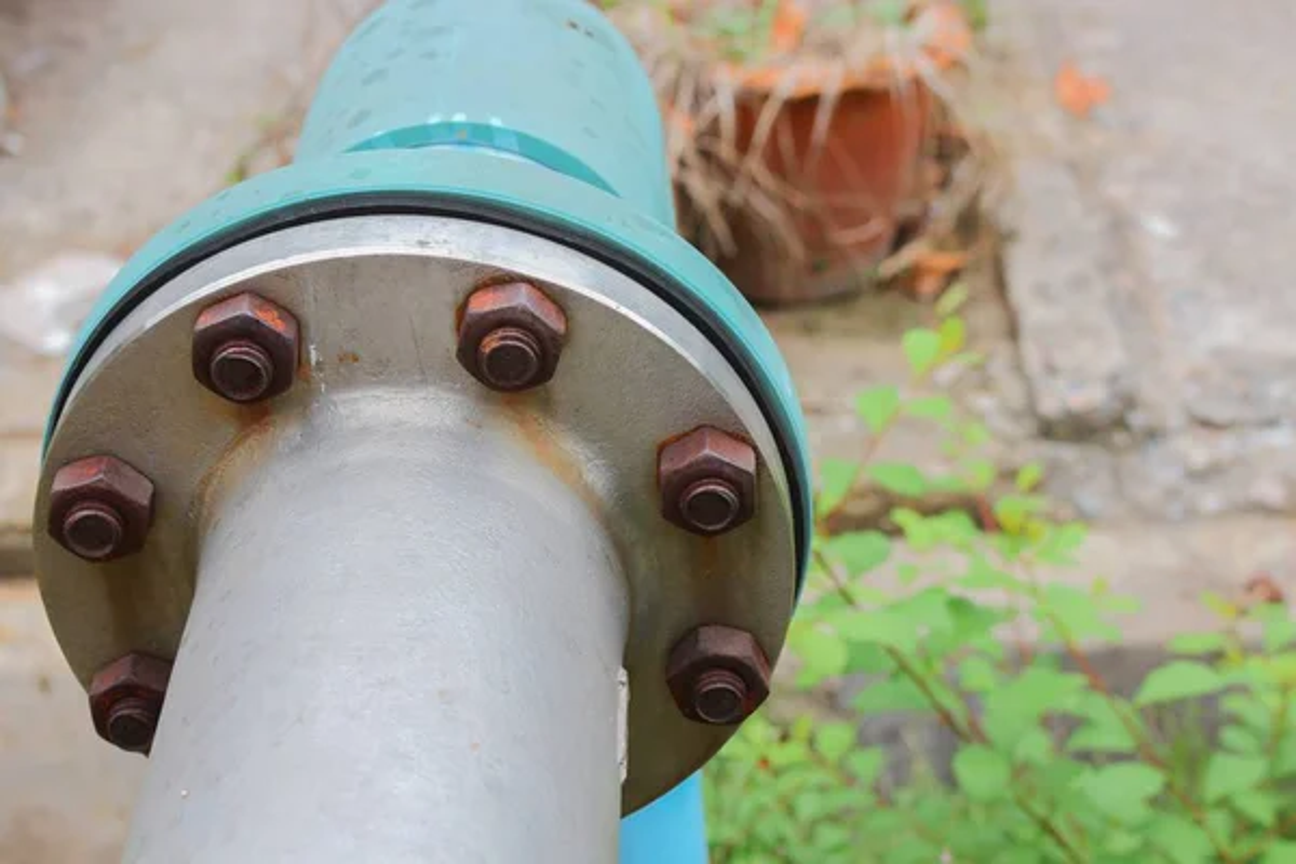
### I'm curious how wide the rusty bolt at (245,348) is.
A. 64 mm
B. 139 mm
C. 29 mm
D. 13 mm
C.

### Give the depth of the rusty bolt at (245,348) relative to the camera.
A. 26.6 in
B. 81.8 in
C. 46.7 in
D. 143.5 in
A.

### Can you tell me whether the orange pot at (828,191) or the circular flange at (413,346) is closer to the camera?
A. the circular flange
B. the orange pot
A.

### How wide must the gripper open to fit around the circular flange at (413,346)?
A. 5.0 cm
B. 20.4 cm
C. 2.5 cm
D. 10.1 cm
B.

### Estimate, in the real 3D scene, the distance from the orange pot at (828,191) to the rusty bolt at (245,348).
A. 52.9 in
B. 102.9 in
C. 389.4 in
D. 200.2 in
A.

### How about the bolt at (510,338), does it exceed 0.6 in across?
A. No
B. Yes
B.

